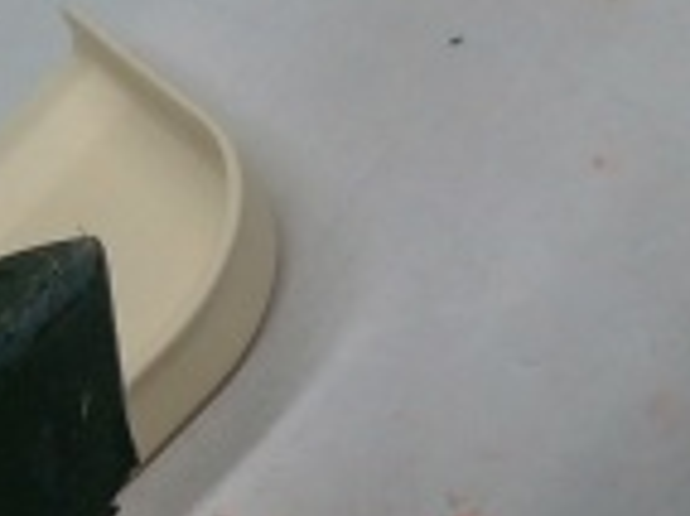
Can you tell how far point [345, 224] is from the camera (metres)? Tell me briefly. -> About 0.192 m.
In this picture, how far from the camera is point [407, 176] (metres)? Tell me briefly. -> Around 0.192 m.
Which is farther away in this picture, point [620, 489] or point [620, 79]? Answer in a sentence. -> Point [620, 79] is deeper.
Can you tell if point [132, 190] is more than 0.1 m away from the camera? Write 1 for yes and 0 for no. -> 1
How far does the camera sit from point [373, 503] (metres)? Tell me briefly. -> Maybe 0.159 m.
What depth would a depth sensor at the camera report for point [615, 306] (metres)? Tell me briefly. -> 0.159 m.
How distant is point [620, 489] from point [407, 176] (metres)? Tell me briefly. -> Around 0.073 m.
